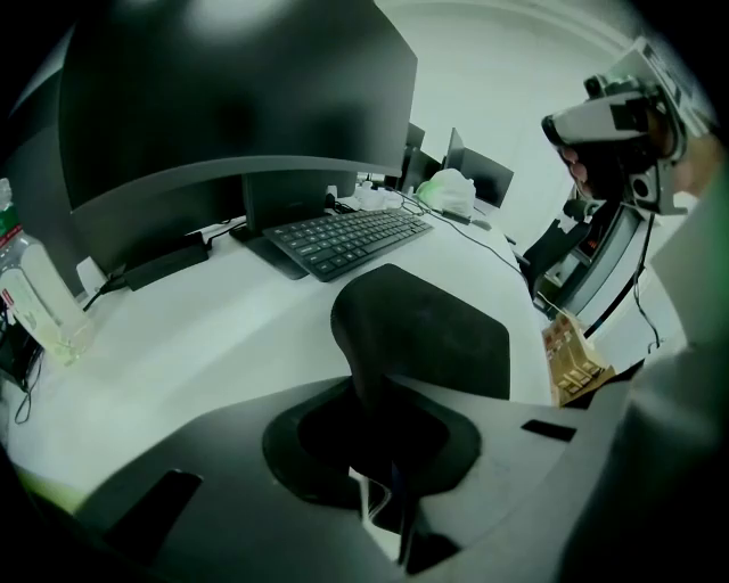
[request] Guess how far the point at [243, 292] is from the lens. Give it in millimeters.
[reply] 169 millimeters
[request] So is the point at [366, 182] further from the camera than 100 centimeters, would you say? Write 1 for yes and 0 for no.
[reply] 0
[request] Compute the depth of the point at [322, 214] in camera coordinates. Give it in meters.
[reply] 0.348 meters
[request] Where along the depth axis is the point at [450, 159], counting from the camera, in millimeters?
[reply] 755 millimeters
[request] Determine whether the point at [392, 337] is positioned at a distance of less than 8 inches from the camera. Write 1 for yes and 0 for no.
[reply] 1
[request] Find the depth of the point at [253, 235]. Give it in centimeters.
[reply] 24.3 centimeters
